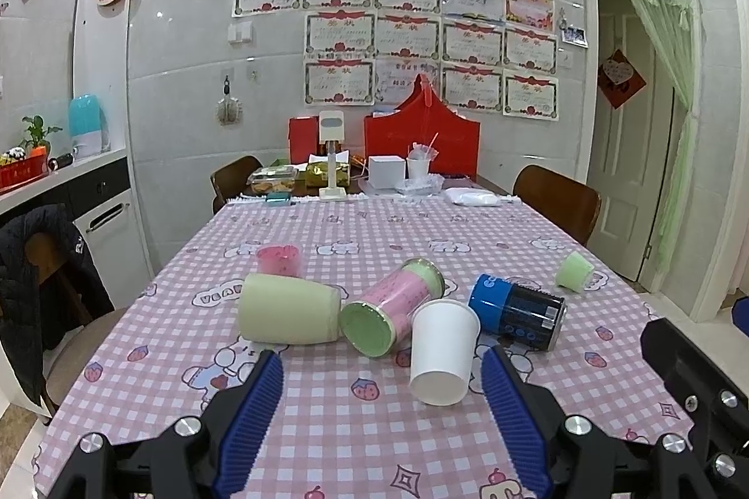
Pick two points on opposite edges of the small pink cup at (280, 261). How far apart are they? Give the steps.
True size ~ 5.9 cm
Endpoints: (256, 261), (301, 261)
Apparent size = 301 - 256 = 45 px
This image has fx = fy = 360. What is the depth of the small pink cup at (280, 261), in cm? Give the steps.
Depth = focal length * true size / apparent size = 360 * 5.9 / 45 = 47.2 cm
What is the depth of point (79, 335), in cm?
79.2
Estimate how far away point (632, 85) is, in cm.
170.6
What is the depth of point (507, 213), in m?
0.863
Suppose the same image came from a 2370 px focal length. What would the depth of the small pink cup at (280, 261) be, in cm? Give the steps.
Depth = focal length * true size / apparent size = 2370 * 5.9 / 45 = 310.7 cm
